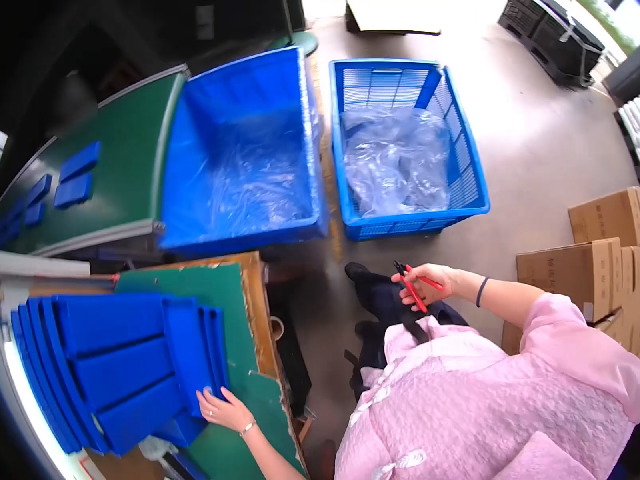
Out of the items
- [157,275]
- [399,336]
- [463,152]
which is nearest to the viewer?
[399,336]

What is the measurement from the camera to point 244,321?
0.53 m

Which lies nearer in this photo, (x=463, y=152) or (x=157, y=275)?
(x=157, y=275)

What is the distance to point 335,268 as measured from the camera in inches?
50.37

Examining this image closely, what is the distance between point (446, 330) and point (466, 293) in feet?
0.27

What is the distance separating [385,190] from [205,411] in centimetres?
105.2

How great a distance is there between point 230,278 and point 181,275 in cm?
15.0

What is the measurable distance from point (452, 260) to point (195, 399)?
130.7cm

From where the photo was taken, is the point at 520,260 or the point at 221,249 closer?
the point at 221,249

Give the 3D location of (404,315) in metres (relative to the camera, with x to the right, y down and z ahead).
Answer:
(0.174, 0.159, 0.478)

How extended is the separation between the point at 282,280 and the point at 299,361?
0.43 metres

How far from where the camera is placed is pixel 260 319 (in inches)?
21.07

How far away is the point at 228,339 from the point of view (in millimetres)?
530

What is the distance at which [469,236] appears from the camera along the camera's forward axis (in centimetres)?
118.4

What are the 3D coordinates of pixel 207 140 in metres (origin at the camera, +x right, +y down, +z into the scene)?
(-0.510, -0.437, 0.946)

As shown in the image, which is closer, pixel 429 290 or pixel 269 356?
pixel 429 290

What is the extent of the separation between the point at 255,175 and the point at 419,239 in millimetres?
874

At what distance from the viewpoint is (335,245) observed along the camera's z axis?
128.3cm

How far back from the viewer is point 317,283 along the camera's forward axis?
1259 millimetres

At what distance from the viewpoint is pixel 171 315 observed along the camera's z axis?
46.0cm

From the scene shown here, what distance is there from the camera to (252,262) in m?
0.55

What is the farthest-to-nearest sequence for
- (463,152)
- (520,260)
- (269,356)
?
1. (520,260)
2. (463,152)
3. (269,356)

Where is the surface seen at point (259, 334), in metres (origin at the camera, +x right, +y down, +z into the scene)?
(-0.146, 0.218, 0.531)
